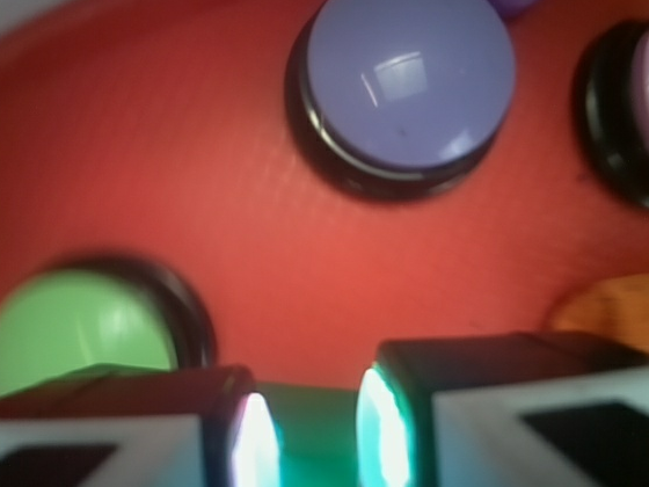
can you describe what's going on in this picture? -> it's a close-up, slightly blurry view of a red surface with round, shiny coloured buttons on it, including a purple one at the top and a green one on the left. an orange thing sits at the right edge, and there's a patch of green at the bottom. the dark gripper jaws come in from the bottom, with bright glowing spots on their inner ends.
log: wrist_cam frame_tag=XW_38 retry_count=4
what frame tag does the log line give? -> XW_38
Camera distance of the green button located at (x=74, y=329)? (in m) -> 0.128 meters
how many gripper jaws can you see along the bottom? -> there are two gripper jaws.
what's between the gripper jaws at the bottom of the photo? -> a green patch or strip is between the jaws.
